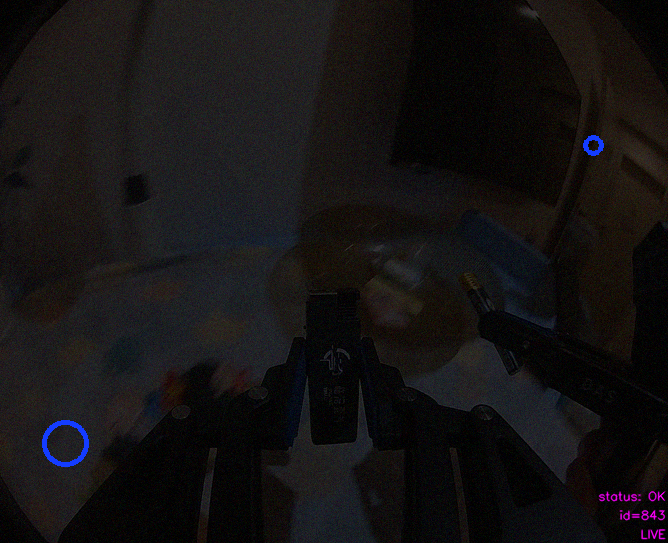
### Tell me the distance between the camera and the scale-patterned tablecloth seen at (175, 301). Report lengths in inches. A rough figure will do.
10 inches

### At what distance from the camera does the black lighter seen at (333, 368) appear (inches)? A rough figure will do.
4 inches

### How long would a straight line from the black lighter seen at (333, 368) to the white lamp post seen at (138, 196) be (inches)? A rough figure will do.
11 inches

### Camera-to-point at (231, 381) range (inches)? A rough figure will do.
7 inches

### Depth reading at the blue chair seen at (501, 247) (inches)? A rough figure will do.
20 inches

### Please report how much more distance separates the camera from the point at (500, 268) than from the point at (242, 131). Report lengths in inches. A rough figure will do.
8 inches

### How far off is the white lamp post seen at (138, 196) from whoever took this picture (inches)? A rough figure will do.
9 inches

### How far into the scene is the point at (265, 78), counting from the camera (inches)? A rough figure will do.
11 inches

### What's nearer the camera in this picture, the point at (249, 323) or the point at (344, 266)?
The point at (249, 323)

